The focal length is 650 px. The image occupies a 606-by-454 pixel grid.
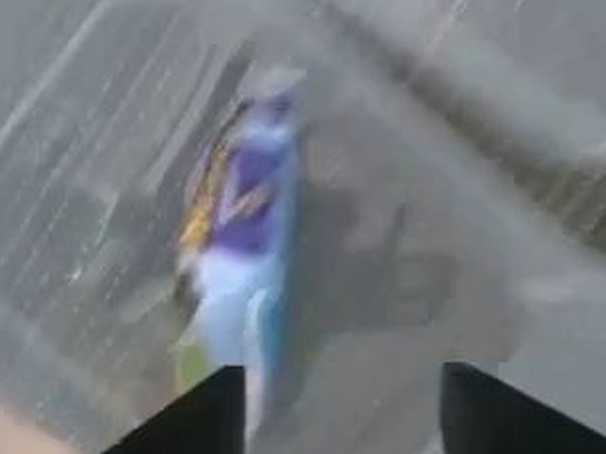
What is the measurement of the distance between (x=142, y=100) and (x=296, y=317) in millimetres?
85

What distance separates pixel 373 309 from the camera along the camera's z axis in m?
0.212

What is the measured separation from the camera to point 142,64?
0.666 feet

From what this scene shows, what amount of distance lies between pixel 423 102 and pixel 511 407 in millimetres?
138

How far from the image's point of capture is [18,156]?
202mm

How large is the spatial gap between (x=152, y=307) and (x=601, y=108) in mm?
158

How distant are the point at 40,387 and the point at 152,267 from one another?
5.5 centimetres

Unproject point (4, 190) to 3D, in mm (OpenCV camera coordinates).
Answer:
(-96, -12, 202)

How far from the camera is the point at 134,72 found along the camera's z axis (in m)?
0.203

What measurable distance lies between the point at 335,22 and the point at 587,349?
134 millimetres

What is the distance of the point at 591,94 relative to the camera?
213mm

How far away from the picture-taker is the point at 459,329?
0.700ft

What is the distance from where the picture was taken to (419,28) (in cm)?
20.7

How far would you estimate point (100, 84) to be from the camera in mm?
205

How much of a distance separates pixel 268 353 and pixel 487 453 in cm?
11.5

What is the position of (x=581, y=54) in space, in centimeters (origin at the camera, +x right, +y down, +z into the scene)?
(8.7, -5.4, 21.2)

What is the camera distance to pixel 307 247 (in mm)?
211

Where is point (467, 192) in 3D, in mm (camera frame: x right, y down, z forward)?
(52, -11, 212)
